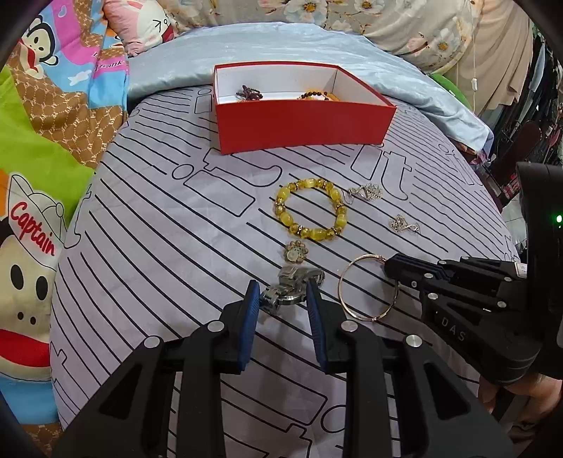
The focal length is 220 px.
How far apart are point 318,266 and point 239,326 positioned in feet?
0.36

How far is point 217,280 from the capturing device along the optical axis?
6.41 inches

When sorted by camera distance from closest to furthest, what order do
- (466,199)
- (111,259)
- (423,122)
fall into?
(111,259) → (466,199) → (423,122)

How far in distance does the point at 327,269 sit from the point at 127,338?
179 mm

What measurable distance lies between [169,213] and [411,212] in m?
0.26

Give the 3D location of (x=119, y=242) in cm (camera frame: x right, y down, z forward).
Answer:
(-15.6, 1.3, 16.6)

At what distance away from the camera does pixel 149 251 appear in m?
0.17

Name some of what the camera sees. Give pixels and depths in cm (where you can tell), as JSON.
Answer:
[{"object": "yellow bead bracelet", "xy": [310, 209]}, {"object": "small flower stud", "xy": [296, 251], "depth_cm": 18.1}, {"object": "watch", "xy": [293, 287], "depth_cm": 12.1}, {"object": "red box", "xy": [302, 119], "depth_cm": 22.0}]

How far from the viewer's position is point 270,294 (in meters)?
0.12

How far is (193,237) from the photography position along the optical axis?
17.9cm

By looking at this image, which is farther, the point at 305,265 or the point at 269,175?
the point at 269,175

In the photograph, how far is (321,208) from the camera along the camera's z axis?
0.688 feet

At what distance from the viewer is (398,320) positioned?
6.12 inches

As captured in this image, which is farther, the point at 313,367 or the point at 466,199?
the point at 466,199

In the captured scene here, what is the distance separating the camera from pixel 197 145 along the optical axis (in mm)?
246

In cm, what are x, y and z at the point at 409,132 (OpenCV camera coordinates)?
(23.6, -17.6, 32.0)

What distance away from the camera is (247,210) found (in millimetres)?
199

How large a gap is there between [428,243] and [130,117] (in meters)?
0.50
